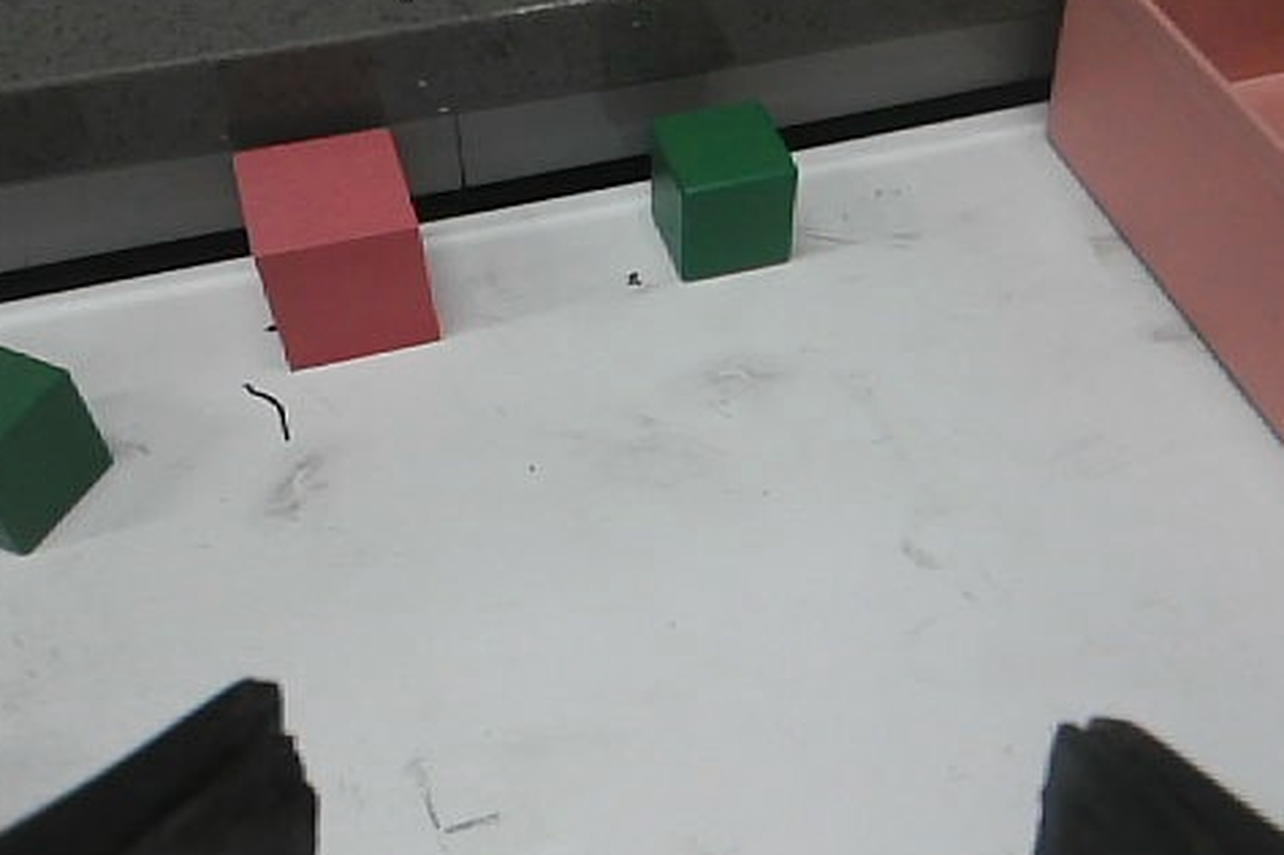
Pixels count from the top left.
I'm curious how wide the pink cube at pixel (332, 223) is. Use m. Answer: 0.056 meters
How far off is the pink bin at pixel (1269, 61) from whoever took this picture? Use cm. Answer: 63.0 centimeters
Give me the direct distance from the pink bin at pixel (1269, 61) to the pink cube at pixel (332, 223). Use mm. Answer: 439 millimeters
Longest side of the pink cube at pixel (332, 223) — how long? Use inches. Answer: 3.2 inches
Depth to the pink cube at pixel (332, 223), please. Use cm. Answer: 47.8 centimeters
